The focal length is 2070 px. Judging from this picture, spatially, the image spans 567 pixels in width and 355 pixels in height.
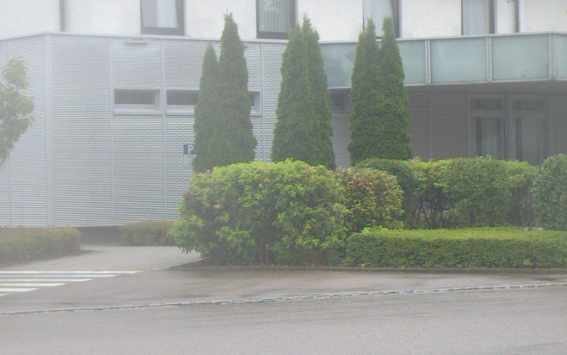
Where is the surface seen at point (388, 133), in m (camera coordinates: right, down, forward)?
(1.97, -0.82, 38.96)

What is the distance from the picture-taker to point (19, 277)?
31486 mm

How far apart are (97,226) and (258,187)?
914 cm

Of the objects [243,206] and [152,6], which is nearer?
[243,206]

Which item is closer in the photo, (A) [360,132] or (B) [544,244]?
(B) [544,244]

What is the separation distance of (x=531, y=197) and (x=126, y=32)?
1348 centimetres

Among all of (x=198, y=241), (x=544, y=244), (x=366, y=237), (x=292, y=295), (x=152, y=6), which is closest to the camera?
(x=292, y=295)

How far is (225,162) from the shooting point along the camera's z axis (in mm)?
36378

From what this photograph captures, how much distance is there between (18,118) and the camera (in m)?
32.6

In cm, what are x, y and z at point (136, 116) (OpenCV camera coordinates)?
(-276, -113, 3861)

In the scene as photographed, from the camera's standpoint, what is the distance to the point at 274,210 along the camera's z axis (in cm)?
2927

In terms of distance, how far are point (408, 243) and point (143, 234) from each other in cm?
883

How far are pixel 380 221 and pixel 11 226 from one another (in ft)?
21.1

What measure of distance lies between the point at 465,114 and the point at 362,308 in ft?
75.4

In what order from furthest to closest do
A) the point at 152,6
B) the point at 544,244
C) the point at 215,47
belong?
the point at 152,6 → the point at 215,47 → the point at 544,244

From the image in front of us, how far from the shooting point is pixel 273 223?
29.4m

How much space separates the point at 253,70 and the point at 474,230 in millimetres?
8093

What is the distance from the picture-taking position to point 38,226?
33290 millimetres

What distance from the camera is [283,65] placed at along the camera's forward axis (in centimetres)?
4094

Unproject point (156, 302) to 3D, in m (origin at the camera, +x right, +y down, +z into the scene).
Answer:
(-1.45, 1.41, 23.53)

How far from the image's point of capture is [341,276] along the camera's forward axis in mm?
27532

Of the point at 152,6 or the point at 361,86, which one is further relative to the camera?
the point at 152,6

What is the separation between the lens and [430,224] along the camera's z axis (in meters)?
34.3
